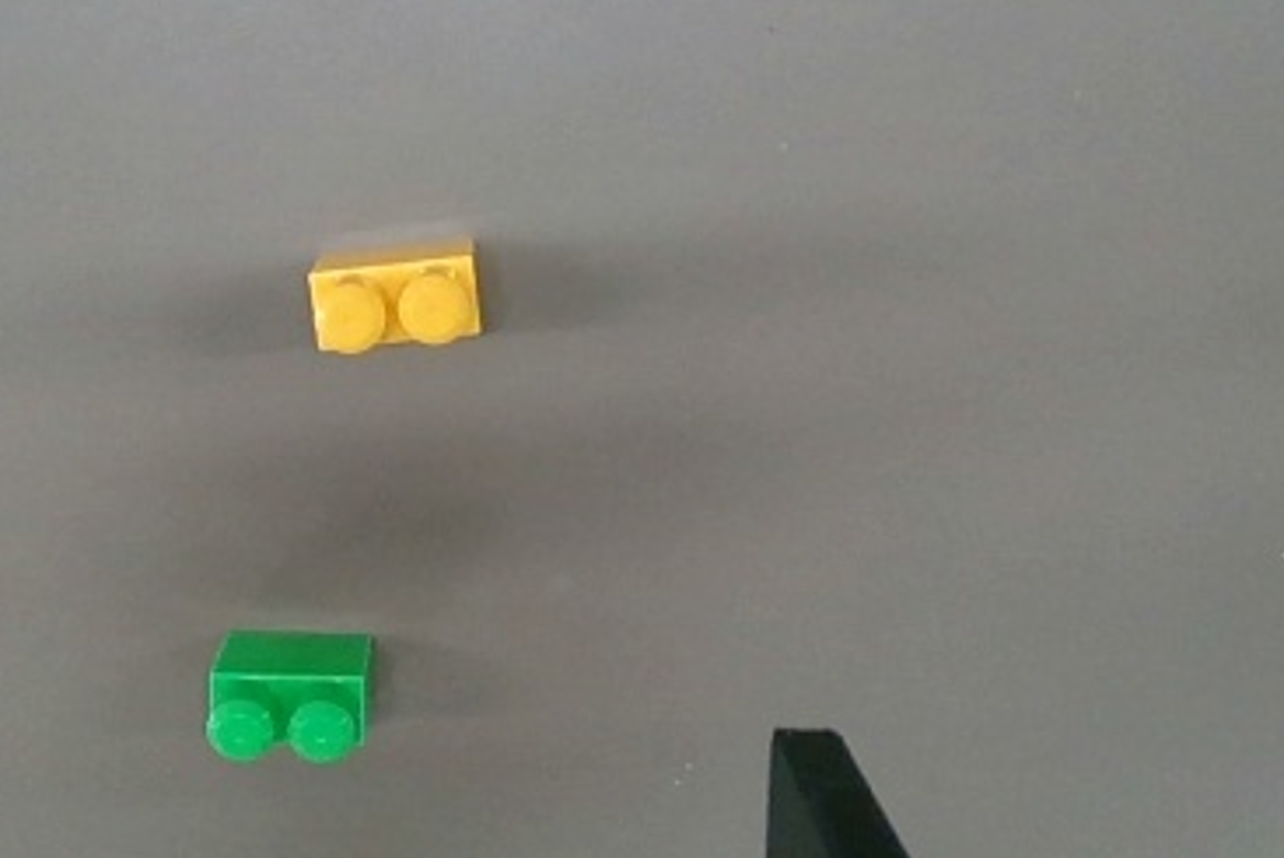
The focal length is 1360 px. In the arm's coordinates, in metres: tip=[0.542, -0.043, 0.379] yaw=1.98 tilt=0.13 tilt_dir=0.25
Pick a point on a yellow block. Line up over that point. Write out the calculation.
Yellow block: at (386, 299)
Spot straight below the gripper: (455, 194)
Gap right in the image ≈ -0.026 m
Gap up in the image ≈ -0.035 m
Image right, in the arm's axes = (cos(yaw), sin(yaw)) = (cos(1.98), sin(1.98)) = (-0.398, 0.917)
Image up, in the arm's axes = (-sin(yaw), cos(yaw)) = (-0.917, -0.398)
Move = gap right · image right + gap up · image up = -0.026 · (-0.398, 0.917) + (-0.035) · (-0.917, -0.398) = (0.042, -0.010) m
Target = tip + move = (0.542, -0.043) + (0.042, -0.010) = (0.584, -0.053) m
Distance to move = √(0.042² + (-0.010)²) = 0.043 m
Lined up already (within 0.02 m)? 0.043 ≥ 0.02, so no
